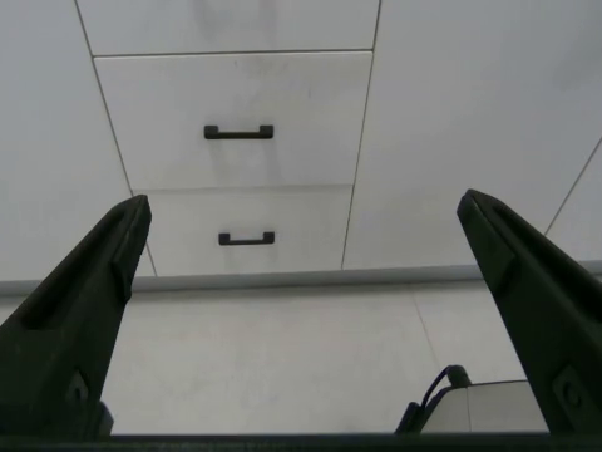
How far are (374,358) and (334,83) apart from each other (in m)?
0.518

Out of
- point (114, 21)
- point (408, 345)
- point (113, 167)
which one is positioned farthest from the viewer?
point (408, 345)

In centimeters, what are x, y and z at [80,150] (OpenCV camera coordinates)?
(-33.7, -11.6, 61.2)

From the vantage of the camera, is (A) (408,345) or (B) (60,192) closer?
(B) (60,192)

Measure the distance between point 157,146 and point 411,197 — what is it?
0.433 m

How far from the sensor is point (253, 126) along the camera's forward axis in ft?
2.008

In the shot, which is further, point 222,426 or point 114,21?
point 222,426

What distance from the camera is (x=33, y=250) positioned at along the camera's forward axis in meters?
0.729

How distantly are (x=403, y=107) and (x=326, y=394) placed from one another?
51.2 cm

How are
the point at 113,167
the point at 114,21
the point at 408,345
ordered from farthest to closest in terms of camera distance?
1. the point at 408,345
2. the point at 113,167
3. the point at 114,21

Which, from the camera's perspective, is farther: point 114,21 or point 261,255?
point 261,255

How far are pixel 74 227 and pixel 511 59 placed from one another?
2.421 ft

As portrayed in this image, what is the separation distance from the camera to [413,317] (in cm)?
88.0

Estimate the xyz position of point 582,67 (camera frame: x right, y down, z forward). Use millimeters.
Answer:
(401, -226, 610)

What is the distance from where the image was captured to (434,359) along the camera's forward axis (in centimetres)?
81.5

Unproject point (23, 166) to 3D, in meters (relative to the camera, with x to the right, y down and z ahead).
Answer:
(-0.436, -0.094, 0.621)

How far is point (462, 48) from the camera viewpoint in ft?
1.877

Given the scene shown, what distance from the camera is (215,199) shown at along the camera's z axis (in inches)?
27.16

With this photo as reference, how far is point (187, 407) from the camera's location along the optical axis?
71.8cm

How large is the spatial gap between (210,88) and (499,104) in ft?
1.406

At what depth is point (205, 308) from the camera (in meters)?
0.863

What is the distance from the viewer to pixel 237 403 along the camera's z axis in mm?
730

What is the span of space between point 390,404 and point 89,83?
2.341 ft
